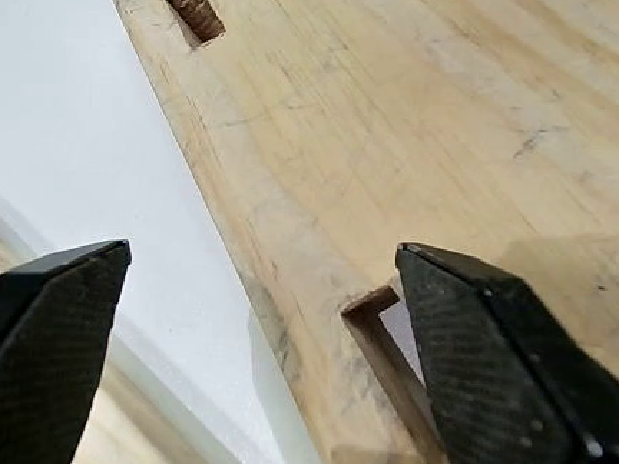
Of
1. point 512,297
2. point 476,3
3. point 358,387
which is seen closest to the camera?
point 512,297

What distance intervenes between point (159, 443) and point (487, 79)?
13.6cm

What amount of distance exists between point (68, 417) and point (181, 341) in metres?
0.066

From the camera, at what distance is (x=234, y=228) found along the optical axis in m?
0.119

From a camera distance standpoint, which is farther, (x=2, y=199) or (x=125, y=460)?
(x=2, y=199)

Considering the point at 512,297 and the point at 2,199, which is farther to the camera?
the point at 2,199

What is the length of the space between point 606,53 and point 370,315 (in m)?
0.097

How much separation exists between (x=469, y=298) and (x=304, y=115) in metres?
0.081

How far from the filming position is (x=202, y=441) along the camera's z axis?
0.405 feet

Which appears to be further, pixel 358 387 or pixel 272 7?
pixel 272 7

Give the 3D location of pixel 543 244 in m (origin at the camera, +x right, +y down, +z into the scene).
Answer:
(0.055, 0.003, 0.108)

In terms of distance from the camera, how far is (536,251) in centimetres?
10.8

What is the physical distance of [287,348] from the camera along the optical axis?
10.3cm

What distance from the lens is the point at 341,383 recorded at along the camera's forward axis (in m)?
0.097

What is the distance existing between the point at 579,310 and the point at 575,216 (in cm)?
2.3

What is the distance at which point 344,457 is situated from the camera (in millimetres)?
92

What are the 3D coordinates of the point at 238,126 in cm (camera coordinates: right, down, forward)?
(-2.2, -3.3, 13.2)

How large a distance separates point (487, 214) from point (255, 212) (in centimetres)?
6.0

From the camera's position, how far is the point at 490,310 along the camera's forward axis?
0.067 metres

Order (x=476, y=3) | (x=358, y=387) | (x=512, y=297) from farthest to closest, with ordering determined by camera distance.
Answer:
(x=476, y=3) > (x=358, y=387) > (x=512, y=297)

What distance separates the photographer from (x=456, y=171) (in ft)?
0.390

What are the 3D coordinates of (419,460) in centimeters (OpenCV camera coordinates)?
(2.2, 4.6, 8.9)

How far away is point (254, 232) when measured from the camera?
4.63 inches
